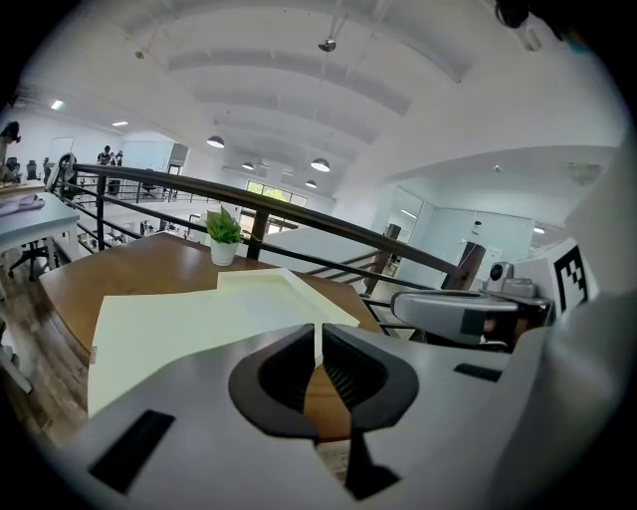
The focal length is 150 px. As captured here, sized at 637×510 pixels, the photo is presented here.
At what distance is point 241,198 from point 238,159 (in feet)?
20.017

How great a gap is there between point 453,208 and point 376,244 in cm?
386.8

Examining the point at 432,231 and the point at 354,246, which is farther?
the point at 432,231

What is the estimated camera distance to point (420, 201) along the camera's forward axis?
134.58 inches

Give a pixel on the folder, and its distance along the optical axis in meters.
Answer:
(198, 309), 0.283 meters

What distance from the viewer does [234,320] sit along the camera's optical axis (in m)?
0.301

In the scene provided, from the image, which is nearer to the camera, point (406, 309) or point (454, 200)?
point (406, 309)

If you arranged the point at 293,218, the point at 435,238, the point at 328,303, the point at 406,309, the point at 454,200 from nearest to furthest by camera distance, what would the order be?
the point at 406,309
the point at 328,303
the point at 293,218
the point at 454,200
the point at 435,238

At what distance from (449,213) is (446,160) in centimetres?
246.8

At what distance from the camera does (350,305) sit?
21.97 inches

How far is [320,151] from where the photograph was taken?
4311 mm

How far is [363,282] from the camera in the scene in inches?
102.85

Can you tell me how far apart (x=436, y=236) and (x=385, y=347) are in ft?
14.579

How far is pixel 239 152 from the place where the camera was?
15.664 ft

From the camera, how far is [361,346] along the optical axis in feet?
0.238

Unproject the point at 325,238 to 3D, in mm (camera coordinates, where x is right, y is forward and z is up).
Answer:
(118, 2202, 220)

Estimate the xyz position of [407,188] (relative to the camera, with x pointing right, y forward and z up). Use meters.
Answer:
(2.197, 3.210, 1.589)

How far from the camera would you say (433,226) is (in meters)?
3.418
